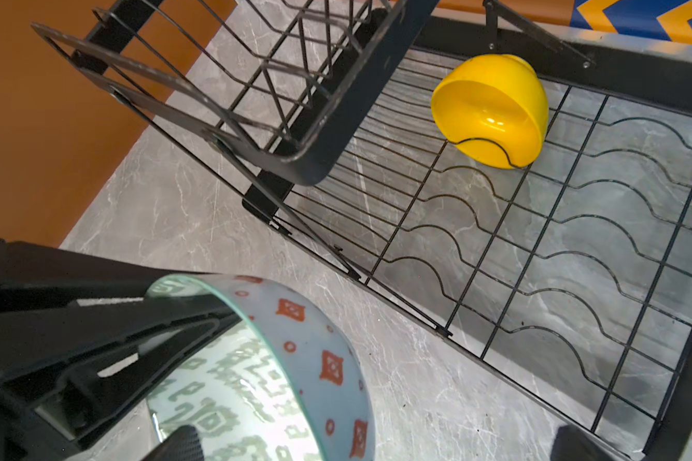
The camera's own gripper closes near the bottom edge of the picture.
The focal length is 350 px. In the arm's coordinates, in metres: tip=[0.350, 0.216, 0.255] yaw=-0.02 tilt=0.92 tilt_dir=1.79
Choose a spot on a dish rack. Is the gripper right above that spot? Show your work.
Dish rack: pixel (575, 265)
Going straight down, the gripper lands at: (460, 417)
Offset right in the picture ≈ 0.116 m
Offset up in the picture ≈ 0.118 m
Picture right, in the arm's axes = (cos(yaw), sin(yaw)) = (cos(-0.02), sin(-0.02)) = (1.000, -0.020)
Picture up, in the arm's axes = (-sin(yaw), cos(yaw)) = (0.020, 1.000)
Move = offset right × picture right + offset up × picture up = 0.116 × (1.000, -0.020) + 0.118 × (0.020, 1.000) = (0.118, 0.116) m
Target = tip + move = (0.350, 0.216) + (0.118, 0.116) = (0.468, 0.332) m
Length of the move = √(0.118² + 0.116²) = 0.165 m
Lined up (within 0.02 m)? 0.165 ≥ 0.02, so no
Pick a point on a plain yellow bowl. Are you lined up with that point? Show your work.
Plain yellow bowl: pixel (495, 106)
Going straight down, the gripper lands at: (460, 417)
Offset right in the picture ≈ 0.066 m
Offset up in the picture ≈ 0.269 m
Picture right, in the arm's axes = (cos(yaw), sin(yaw)) = (cos(-0.02), sin(-0.02)) = (1.000, -0.020)
Picture up, in the arm's axes = (-sin(yaw), cos(yaw)) = (0.020, 1.000)
Move = offset right × picture right + offset up × picture up = 0.066 × (1.000, -0.020) + 0.269 × (0.020, 1.000) = (0.071, 0.268) m
Target = tip + move = (0.350, 0.216) + (0.071, 0.268) = (0.421, 0.484) m
Length of the move = √(0.071² + 0.268²) = 0.277 m
Lined up (within 0.02 m)? 0.277 ≥ 0.02, so no
